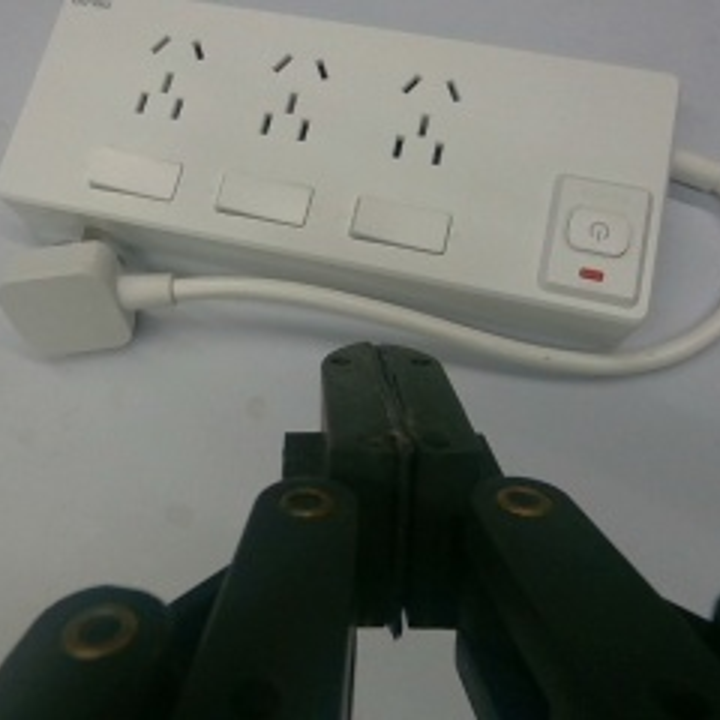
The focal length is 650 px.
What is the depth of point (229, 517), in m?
0.21
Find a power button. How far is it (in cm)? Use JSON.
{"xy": [598, 232], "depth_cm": 19.3}
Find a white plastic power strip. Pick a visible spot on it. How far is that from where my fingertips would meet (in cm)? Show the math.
Where the fingertips would meet: at (368, 397), depth ≈ 11.2 cm
White plastic power strip: at (427, 172), depth ≈ 20.5 cm
Ahead = object depth - fingertip depth = 20.5 - 11.2 = 9.3 cm
Right of the fingertips ≈ 2.6 cm
Down from the fingertips ≈ -6.5 cm
Total distance = √(ahead² + right² + down²) = √(9.3² + 2.6² + (-6.5)²) = 11.6 cm
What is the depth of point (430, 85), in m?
0.21
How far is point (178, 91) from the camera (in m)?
0.22
